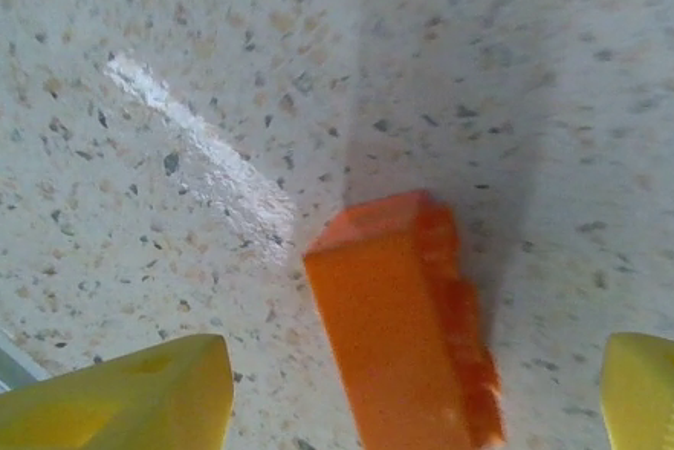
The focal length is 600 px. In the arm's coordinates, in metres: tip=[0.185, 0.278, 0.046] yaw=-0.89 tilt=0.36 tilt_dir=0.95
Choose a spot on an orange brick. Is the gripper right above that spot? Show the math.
Orange brick: pixel (396, 357)
Going straight down, the gripper lands at: (418, 343)
Error right in the picture ≈ -0.004 m
Error up in the picture ≈ -0.003 m
Picture right, in the arm's axes = (cos(yaw), sin(yaw)) = (cos(-0.89), sin(-0.89)) = (0.629, -0.777)
Picture up, in the arm's axes = (-sin(yaw), cos(yaw)) = (0.777, 0.629)
Move = error right × picture right + error up × picture up = -0.004 × (0.629, -0.777) + (-0.003) × (0.777, 0.629) = (-0.005, 0.001) m
New position = tip + move = (0.185, 0.278) + (-0.005, 0.001) = (0.180, 0.279) m
Length of the move = √((-0.005)² + 0.001²) = 0.005 m
Lined up (within 0.02 m)? 0.005 < 0.02, so yes
